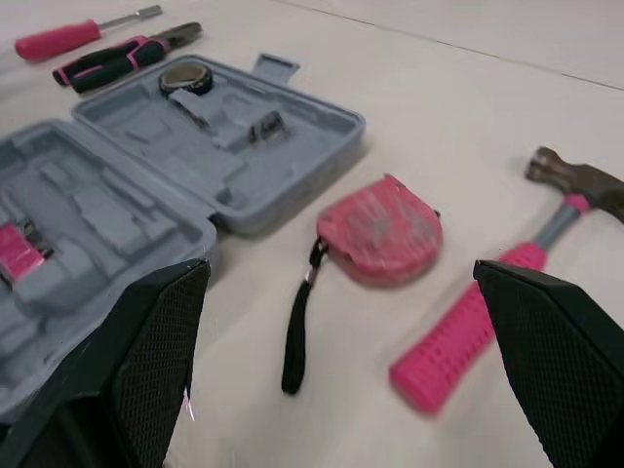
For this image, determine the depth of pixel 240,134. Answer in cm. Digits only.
26.1
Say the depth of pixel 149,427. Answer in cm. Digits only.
6.5
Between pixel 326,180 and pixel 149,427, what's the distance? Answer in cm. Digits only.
18.4
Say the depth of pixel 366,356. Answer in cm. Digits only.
16.3
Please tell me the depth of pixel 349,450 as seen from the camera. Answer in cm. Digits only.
13.9
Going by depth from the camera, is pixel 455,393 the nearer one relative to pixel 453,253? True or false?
true
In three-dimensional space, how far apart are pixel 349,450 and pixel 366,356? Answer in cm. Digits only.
3.7
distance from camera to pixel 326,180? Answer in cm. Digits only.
23.3
